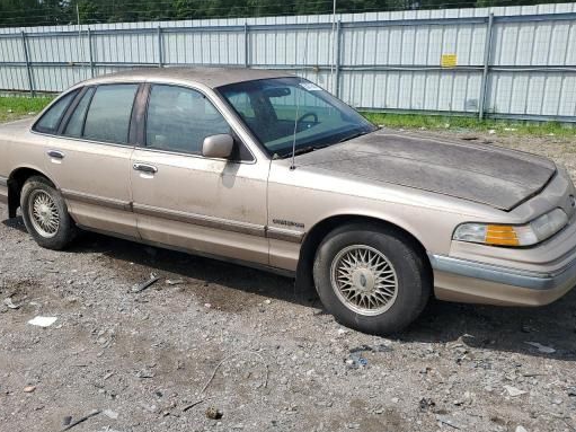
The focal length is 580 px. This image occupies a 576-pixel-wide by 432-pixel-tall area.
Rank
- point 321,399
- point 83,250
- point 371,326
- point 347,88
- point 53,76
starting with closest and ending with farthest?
1. point 321,399
2. point 371,326
3. point 83,250
4. point 347,88
5. point 53,76

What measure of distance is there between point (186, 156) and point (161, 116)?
0.48 metres

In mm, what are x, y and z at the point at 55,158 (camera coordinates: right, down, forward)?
(-2039, -505, 5040)

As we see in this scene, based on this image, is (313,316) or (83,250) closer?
(313,316)

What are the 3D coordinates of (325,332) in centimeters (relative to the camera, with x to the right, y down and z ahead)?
(25, 77, 387)

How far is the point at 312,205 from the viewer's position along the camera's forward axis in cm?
370

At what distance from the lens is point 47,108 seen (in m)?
5.32

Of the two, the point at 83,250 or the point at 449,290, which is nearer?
the point at 449,290

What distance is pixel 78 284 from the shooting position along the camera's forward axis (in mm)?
4722

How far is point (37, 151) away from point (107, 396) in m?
2.81

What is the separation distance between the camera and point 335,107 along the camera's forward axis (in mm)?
4914

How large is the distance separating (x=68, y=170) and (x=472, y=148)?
11.0ft

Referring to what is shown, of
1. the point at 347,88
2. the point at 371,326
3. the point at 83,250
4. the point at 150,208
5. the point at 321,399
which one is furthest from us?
the point at 347,88

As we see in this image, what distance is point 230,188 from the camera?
4.01 meters

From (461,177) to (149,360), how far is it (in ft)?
7.35

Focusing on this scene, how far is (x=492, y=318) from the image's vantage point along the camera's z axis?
3.97 metres

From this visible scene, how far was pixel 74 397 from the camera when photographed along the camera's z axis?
3.20 m

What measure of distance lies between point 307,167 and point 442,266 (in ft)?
3.52

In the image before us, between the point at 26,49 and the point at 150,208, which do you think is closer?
the point at 150,208

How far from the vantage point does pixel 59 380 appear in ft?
11.0

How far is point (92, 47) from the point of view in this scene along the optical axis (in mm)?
19125

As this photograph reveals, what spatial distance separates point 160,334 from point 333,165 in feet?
5.31

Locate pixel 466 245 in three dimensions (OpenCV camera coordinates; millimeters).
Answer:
(1003, 165, 3287)
